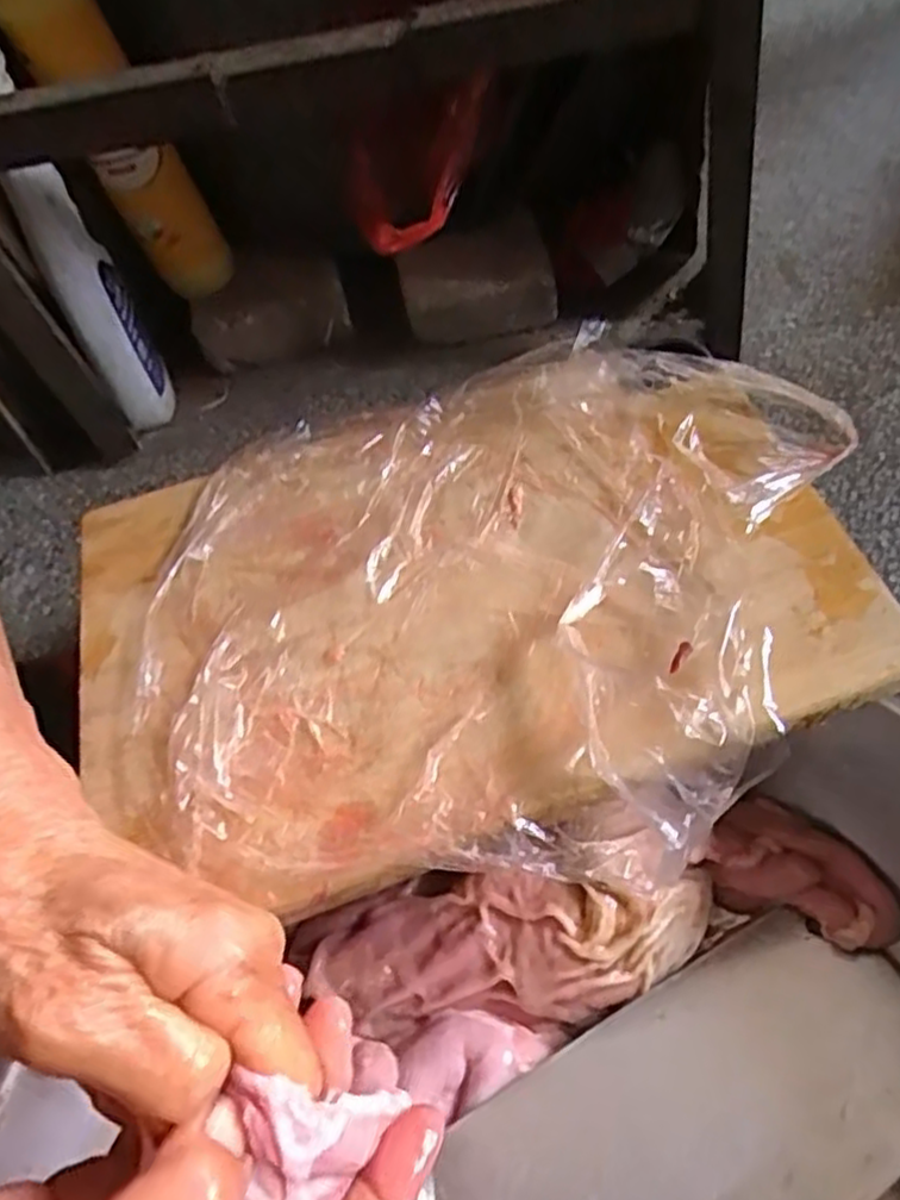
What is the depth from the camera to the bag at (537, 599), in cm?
34.8
